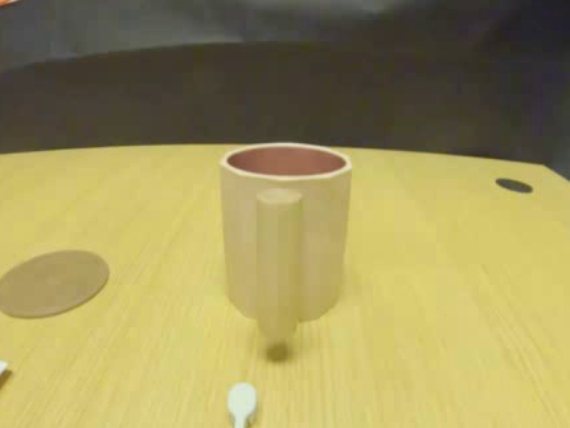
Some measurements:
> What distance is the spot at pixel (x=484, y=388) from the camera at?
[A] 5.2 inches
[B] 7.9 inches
[B] 7.9 inches
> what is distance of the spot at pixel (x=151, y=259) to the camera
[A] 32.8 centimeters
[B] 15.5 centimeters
[A] 32.8 centimeters
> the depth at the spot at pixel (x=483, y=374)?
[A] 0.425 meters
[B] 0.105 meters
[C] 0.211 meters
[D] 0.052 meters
[C] 0.211 meters
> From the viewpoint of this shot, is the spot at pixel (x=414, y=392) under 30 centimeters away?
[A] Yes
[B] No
[A] Yes
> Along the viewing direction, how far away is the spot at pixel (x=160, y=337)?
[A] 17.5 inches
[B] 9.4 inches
[B] 9.4 inches
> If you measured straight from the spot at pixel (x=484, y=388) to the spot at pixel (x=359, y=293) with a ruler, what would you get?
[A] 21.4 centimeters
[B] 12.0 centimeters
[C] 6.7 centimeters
[B] 12.0 centimeters
